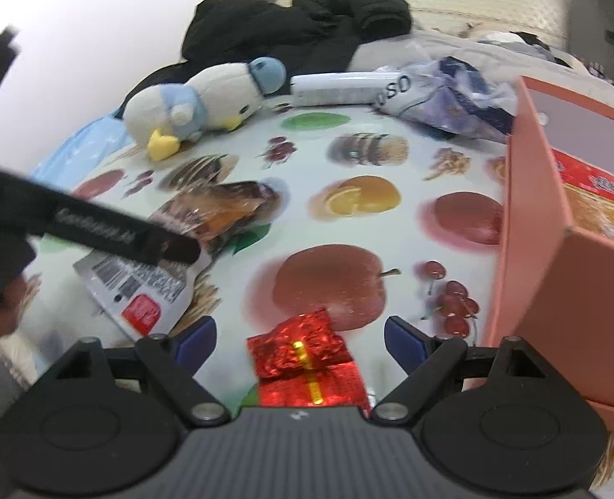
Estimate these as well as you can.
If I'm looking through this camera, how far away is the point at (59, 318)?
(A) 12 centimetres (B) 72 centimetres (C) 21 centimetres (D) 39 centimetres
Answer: C
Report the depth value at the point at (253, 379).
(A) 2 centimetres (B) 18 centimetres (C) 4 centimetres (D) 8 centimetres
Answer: B
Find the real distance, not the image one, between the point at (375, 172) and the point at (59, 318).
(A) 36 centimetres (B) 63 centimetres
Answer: A
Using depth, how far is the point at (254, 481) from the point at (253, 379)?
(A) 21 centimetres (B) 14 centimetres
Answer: B
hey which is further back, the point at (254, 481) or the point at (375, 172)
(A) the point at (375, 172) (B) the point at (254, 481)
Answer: A
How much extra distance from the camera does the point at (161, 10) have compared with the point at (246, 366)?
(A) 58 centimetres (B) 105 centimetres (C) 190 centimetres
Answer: B
